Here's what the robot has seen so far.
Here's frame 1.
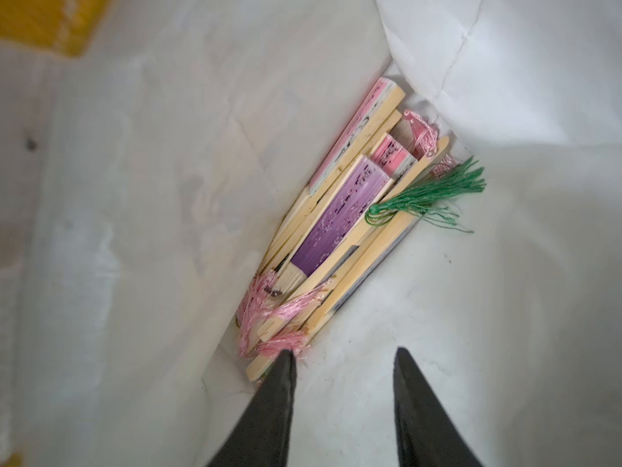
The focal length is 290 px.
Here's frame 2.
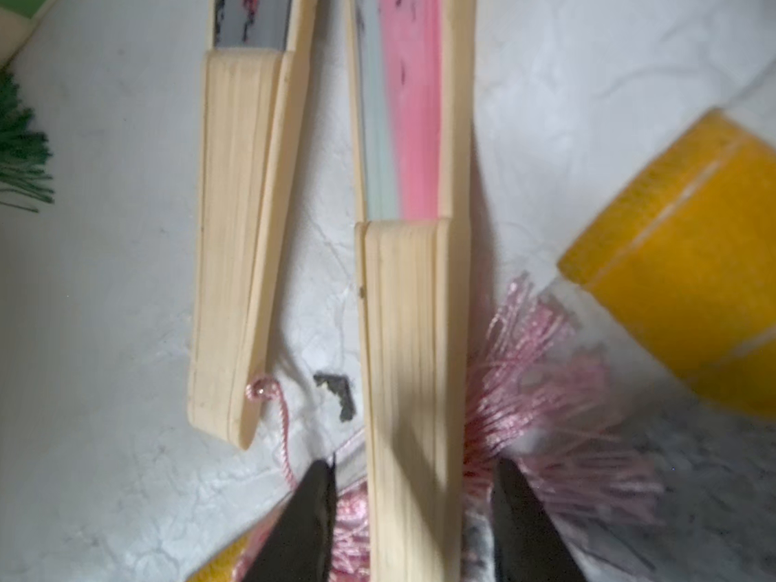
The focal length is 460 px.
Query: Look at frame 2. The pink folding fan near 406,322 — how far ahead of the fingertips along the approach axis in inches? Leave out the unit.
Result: 0.9
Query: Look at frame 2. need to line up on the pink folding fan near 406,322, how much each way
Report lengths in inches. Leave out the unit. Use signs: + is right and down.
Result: (-0.1, -0.9)
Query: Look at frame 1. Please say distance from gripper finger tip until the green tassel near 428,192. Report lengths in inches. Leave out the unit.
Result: 6.2
